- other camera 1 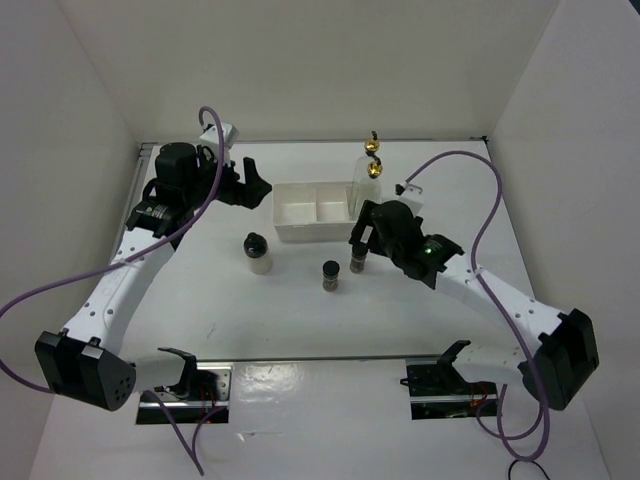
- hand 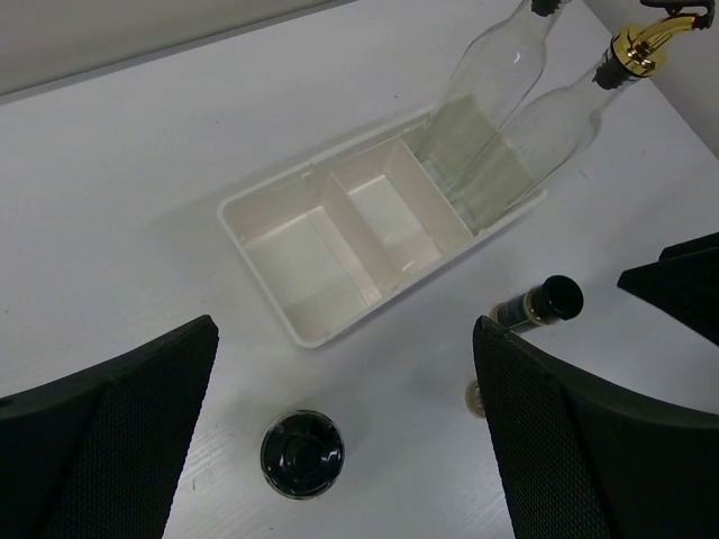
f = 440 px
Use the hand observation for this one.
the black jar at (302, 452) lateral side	left
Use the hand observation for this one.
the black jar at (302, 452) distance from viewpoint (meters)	0.285
